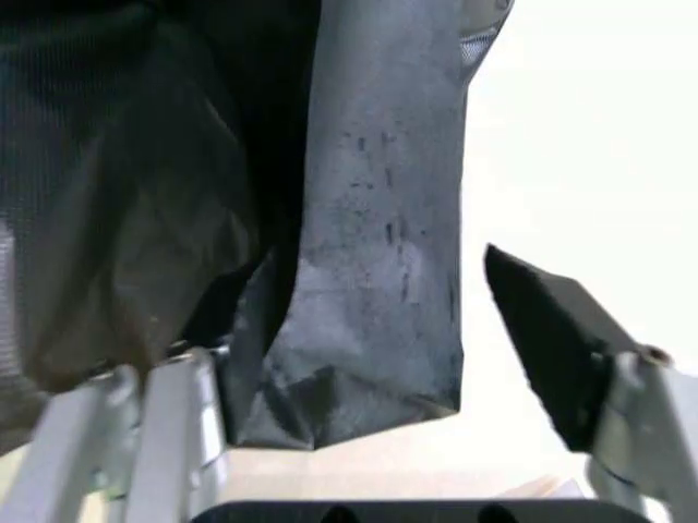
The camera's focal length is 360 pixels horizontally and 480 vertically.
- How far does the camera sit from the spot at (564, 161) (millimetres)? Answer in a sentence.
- The spot at (564, 161) appears at a camera distance of 311 millimetres.
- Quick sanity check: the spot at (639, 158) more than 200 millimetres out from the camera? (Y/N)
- Y
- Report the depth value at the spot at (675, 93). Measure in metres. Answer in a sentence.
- Looking through the camera, the spot at (675, 93) is about 0.301 metres away.
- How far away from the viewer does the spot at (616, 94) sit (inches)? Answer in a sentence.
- Measured from the camera, the spot at (616, 94) is 11.7 inches away.
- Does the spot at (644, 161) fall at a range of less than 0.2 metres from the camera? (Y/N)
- N
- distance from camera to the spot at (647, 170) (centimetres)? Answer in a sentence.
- Looking through the camera, the spot at (647, 170) is about 32.3 centimetres away.
